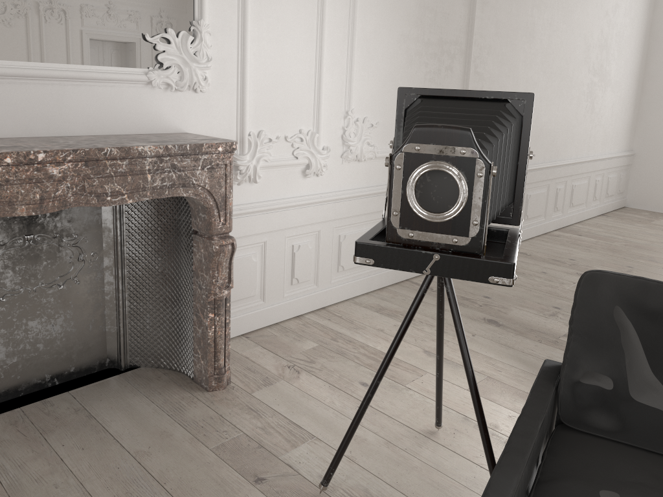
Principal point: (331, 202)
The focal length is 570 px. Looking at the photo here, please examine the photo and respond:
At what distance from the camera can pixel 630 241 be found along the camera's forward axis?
6278 mm

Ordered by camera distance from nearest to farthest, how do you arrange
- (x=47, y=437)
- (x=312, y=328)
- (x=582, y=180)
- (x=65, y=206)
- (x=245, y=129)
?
1. (x=65, y=206)
2. (x=47, y=437)
3. (x=245, y=129)
4. (x=312, y=328)
5. (x=582, y=180)

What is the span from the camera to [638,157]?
8.11 m

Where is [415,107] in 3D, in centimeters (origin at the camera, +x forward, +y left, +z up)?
(219, -32, 37)

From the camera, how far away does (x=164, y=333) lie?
9.85 feet

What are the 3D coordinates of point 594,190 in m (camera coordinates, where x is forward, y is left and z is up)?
(7.33, -3.36, 0.16)

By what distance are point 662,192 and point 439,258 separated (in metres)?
7.47

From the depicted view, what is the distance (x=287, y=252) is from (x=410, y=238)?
192 cm

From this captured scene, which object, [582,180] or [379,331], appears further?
[582,180]

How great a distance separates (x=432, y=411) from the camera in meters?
2.76

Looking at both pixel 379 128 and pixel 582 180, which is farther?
pixel 582 180

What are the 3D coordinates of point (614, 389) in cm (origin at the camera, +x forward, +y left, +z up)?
(175, -87, -57)

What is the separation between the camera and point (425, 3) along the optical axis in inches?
167

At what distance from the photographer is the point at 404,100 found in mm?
2217

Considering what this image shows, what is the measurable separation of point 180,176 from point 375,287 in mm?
2255

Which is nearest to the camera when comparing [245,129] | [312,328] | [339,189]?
[245,129]

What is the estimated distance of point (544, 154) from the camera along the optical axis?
6.11 m

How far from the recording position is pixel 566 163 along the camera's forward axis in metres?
6.46

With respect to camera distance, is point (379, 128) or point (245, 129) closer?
point (245, 129)

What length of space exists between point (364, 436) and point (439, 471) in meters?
0.36

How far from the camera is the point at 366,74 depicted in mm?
3912

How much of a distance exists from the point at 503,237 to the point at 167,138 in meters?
1.57

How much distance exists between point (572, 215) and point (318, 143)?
14.5 ft
